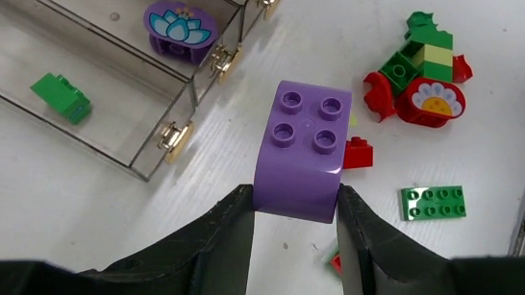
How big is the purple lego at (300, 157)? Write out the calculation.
Actual size ≈ 5.7 cm
Edge pixels: (291, 217), (312, 86)
Apparent size = sqrt((312 - 291)^2 + (217 - 86)^2) = 133 px
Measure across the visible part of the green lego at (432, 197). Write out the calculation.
Actual size ≈ 3.0 cm
Edge pixels: (432, 187), (434, 218)
Apparent size = sqrt((434 - 432)^2 + (218 - 187)^2) = 31 px
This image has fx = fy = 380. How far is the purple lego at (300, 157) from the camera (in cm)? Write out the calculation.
Distance = focal length * actual size / apparent size = 380 * 5.7 / 133 = 16.3 cm
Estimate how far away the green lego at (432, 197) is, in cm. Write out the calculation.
Distance = focal length * actual size / apparent size = 380 * 3.0 / 31 = 36.8 cm
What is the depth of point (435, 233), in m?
0.373
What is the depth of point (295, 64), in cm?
38.2
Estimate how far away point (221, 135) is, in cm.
34.8
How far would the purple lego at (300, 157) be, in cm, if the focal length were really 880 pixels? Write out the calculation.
Distance = focal length * actual size / apparent size = 880 * 5.7 / 133 = 37.7 cm
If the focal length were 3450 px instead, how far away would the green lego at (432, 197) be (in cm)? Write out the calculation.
Distance = focal length * actual size / apparent size = 3450 * 3.0 / 31 = 333.9 cm
